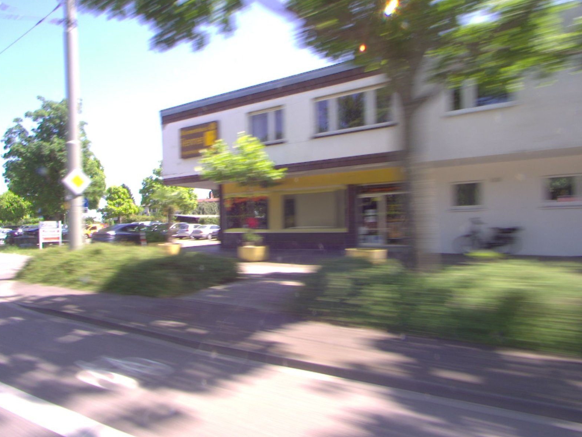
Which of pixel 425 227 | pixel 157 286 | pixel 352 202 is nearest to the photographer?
pixel 425 227

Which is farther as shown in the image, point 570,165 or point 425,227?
point 570,165

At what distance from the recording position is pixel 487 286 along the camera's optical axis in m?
5.12

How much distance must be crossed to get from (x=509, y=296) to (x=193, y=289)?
5.71 metres

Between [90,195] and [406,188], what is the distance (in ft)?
76.0

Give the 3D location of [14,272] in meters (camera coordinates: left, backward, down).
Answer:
(9.74, -12.11, 1.81)

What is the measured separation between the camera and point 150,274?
308 inches

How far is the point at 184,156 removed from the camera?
17.2 meters

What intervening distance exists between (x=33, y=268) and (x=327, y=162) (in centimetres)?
1021

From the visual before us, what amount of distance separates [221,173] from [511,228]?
32.8 feet

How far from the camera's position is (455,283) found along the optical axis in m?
5.31

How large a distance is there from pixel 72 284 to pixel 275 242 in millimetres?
9803

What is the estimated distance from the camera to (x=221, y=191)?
18901mm

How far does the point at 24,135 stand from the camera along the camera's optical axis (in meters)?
22.2

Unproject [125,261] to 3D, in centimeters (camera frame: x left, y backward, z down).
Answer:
(408, -865, 102)

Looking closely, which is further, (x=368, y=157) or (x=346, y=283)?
(x=368, y=157)

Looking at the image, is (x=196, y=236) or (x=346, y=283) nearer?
(x=346, y=283)

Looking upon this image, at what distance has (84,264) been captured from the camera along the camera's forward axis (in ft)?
30.6

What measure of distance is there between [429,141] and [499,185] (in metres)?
3.01

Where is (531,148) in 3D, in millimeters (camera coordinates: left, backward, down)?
(-6792, -10773, -1906)

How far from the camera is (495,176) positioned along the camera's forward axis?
12919 mm

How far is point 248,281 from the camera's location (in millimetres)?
9029

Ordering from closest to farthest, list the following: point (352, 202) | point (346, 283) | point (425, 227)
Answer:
point (346, 283) < point (425, 227) < point (352, 202)
